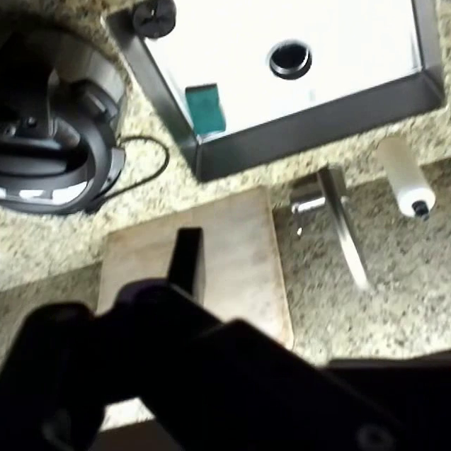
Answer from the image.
- A tool is carried from the black cooker straight over to the soap bottle at [407, 178]. Does it head left or right in the picture?
- right
- Suppose the gripper picks items starting from the bottom of the frame and working up. Which of the black cooker or the faucet does it pick first?
- the faucet
- A sideways reach starts at the faucet and ends at the black cooker. Which image direction is that, right or left?
- left
